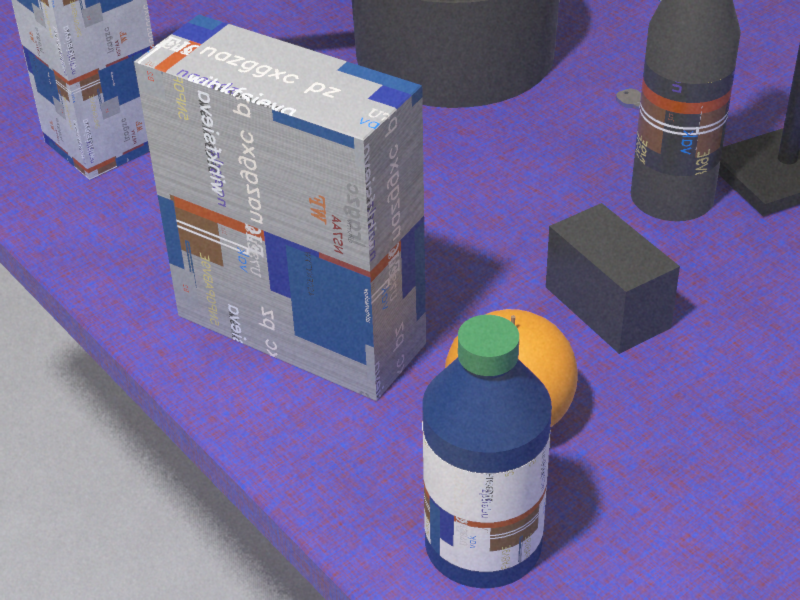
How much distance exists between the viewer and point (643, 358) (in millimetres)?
892

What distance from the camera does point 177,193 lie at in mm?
853

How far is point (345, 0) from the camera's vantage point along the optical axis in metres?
1.236

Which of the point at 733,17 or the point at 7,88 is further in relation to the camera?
the point at 7,88

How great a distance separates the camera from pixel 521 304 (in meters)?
0.933

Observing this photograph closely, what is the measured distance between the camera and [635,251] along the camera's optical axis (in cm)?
88.9

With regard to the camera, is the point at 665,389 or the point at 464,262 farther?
the point at 464,262

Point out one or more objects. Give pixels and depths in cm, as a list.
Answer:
- block [611,277]: 87.1 cm
- key [629,98]: 110.5 cm

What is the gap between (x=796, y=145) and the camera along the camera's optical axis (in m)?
1.006

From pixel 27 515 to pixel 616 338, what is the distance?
115.8 cm

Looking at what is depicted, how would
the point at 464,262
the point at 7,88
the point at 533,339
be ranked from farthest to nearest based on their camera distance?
the point at 7,88 > the point at 464,262 > the point at 533,339

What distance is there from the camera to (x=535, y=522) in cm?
74.5

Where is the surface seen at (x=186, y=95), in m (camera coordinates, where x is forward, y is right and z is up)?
(0.794, -0.121, 0.116)

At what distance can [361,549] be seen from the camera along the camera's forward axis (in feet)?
2.573

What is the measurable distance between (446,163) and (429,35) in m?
0.100

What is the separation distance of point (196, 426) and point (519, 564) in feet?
0.734

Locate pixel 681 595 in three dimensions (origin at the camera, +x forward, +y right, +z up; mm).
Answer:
(756, 152, -159)

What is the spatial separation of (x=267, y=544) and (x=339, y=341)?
0.986 metres
